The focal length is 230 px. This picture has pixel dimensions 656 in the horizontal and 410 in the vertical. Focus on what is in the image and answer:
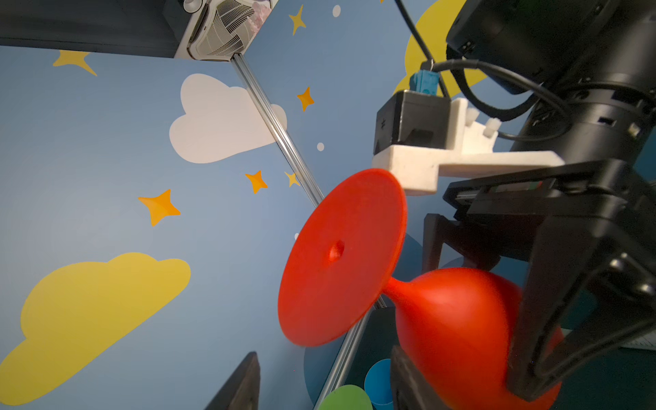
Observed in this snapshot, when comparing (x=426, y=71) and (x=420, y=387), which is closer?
(x=420, y=387)

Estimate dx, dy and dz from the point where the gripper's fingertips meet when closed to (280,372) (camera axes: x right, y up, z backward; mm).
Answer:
(-98, -264, -445)

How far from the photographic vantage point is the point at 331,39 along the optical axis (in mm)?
586

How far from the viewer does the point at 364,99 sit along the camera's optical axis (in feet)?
2.012

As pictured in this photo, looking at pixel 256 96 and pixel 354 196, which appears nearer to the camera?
pixel 354 196

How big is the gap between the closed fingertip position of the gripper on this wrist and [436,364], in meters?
0.065

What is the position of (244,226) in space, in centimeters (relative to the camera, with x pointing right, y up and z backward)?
(-19.6, 0.4, -57.6)

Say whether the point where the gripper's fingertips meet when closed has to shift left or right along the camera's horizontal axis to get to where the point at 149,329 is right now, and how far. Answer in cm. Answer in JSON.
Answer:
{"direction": "left", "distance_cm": 29.1}

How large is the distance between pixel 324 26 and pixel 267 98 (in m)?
0.252

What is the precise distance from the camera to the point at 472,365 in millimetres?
114

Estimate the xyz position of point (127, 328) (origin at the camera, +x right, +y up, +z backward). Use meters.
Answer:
(-0.312, -0.148, -0.367)

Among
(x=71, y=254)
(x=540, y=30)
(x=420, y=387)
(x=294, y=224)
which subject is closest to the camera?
(x=420, y=387)

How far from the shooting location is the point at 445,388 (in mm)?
119

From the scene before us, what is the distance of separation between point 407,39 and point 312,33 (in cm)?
24.3

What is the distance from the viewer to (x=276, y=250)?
62.7 cm

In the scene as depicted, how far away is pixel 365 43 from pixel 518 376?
659mm

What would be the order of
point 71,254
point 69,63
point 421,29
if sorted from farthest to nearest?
point 421,29, point 69,63, point 71,254

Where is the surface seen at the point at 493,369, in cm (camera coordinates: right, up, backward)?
(8.5, -6.5, -11.4)

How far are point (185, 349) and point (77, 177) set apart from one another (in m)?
0.320

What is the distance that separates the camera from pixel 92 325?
34.0cm

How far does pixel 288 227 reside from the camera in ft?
2.245

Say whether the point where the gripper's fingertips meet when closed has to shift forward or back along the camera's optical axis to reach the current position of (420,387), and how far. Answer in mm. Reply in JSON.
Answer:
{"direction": "back", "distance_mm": 23}

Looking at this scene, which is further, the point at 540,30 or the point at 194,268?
the point at 194,268

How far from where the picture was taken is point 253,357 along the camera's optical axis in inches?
3.64

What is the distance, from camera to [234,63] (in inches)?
27.59

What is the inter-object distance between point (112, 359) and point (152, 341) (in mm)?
52

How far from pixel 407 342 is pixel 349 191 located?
0.083m
